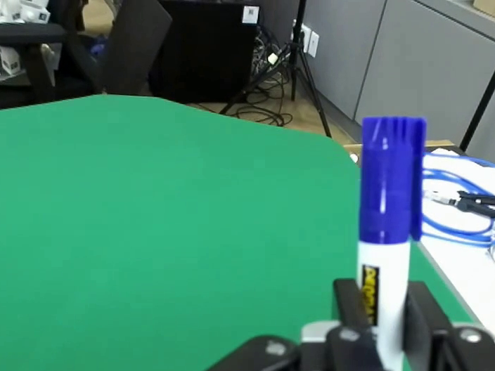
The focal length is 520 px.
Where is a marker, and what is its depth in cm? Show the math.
Pixel: (391, 133)
Endpoints: (358, 248), (409, 250)
Apparent size = √((409 − 358)² + (250 − 248)²) = 51 px
Actual size ≈ 1.6 cm
Depth = focal length × actual size / apparent size = 520 × 1.6 / 51 = 16.3 cm
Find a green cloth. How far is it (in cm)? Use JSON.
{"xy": [95, 235], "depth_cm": 58.7}
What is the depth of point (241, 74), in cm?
246.1
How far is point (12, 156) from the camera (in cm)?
67.9
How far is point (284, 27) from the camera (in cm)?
260.2
